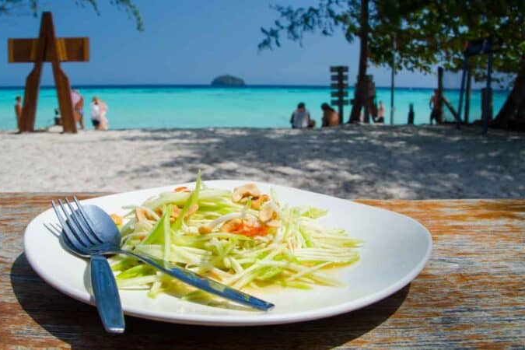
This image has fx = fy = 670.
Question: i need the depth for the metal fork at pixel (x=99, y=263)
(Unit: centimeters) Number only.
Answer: 46.5

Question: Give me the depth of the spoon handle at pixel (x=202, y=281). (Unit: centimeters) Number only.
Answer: 43.1

